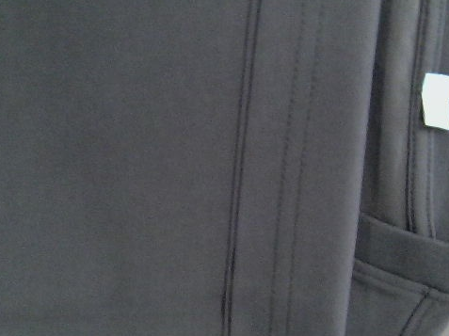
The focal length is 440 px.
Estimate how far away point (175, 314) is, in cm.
15.8
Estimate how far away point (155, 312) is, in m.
0.157
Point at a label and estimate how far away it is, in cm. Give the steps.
Position in the image: (438, 101)
Endpoints: (432, 127), (442, 74)
Apparent size = √((442 - 432)² + (127 - 74)²) = 54 px
True size ≈ 1.9 cm
Depth = focal length · true size / apparent size = 440 · 1.9 / 54 = 15.5 cm
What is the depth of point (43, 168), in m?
0.149
